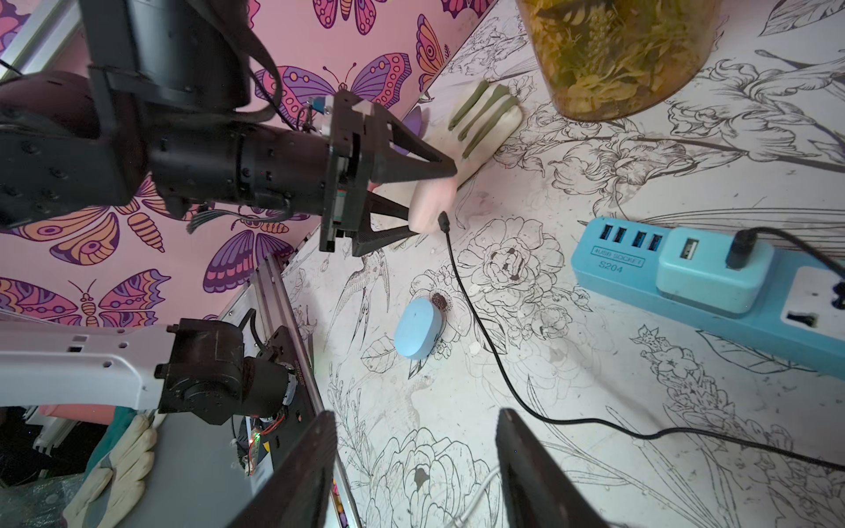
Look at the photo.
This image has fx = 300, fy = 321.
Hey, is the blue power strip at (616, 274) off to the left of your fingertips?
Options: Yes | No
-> No
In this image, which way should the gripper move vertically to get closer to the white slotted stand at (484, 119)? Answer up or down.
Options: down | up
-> up
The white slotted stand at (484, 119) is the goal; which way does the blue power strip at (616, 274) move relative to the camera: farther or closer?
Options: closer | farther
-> farther
